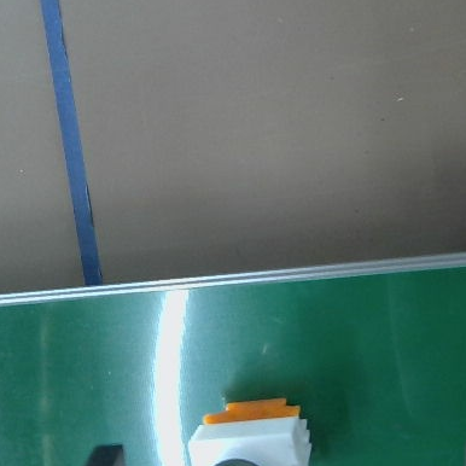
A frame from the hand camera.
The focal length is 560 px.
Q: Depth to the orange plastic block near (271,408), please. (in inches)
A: 8.4 inches
